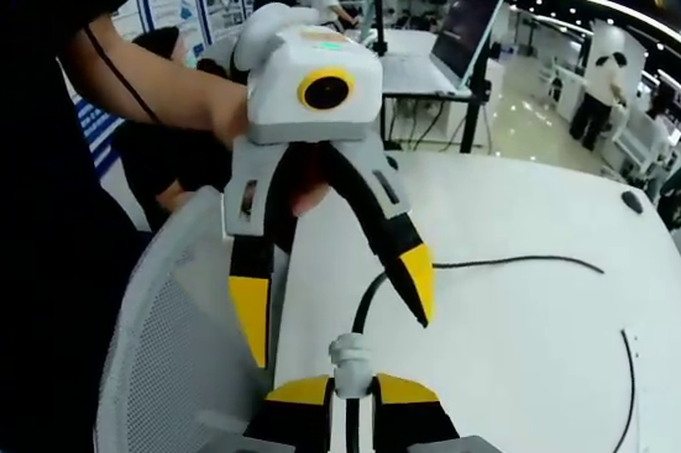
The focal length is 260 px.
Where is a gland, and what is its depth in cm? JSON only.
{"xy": [354, 363], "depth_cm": 11.3}
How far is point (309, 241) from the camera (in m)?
0.393
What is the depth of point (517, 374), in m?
0.247
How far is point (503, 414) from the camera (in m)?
0.221
